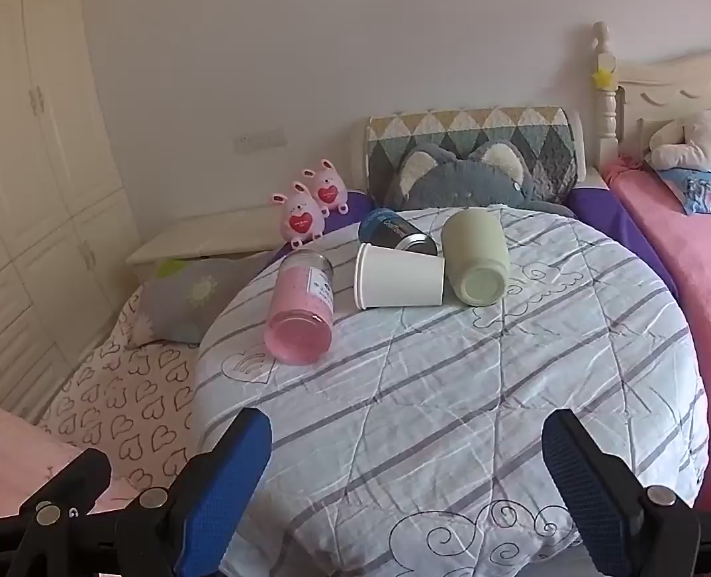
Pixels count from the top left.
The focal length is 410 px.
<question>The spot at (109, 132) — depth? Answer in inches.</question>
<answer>69.4</answer>
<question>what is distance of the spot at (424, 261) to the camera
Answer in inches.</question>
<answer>16.7</answer>
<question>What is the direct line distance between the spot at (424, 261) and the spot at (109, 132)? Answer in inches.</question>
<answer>82.1</answer>
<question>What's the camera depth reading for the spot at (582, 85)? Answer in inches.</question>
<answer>42.9</answer>
